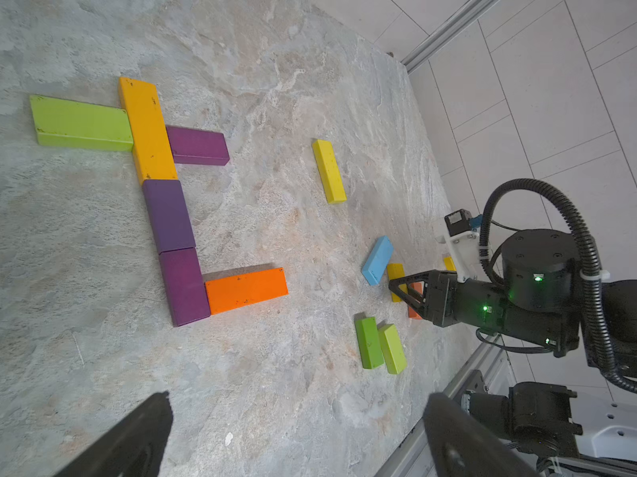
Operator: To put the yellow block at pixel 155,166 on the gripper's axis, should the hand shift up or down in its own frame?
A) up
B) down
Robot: A
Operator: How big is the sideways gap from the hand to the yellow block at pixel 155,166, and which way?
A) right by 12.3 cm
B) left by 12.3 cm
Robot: B
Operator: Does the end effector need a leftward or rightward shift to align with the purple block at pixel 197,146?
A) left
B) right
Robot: A
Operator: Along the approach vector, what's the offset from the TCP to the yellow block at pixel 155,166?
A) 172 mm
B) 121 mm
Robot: A
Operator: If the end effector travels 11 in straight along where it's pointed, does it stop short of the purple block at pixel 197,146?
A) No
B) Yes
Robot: A
